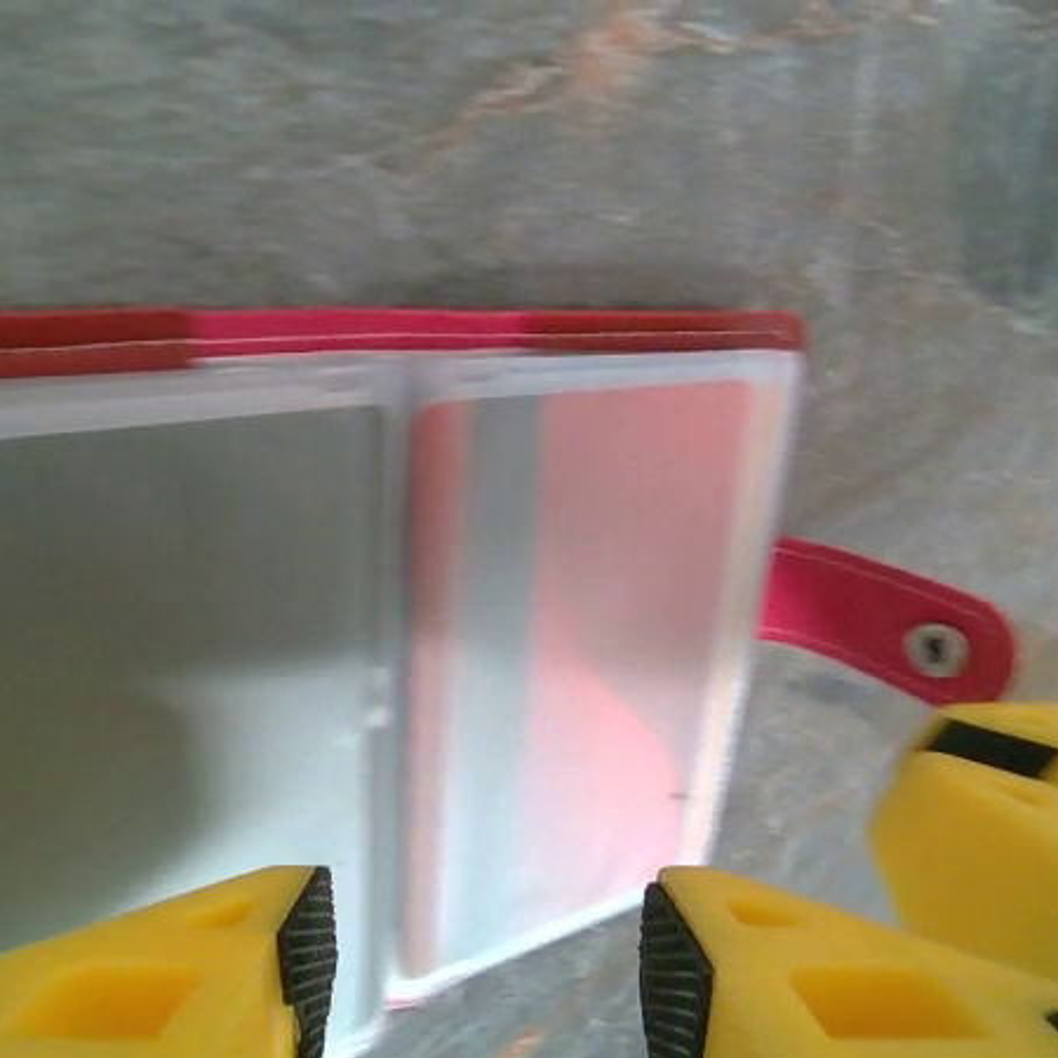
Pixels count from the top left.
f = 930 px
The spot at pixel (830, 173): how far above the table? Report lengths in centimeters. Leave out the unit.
0.0

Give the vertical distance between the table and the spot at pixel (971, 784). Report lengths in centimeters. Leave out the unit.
5.7

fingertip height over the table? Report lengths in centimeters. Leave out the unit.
3.7

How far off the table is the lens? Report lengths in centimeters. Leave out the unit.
9.3

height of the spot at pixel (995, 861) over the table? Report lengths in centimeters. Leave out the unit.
6.4

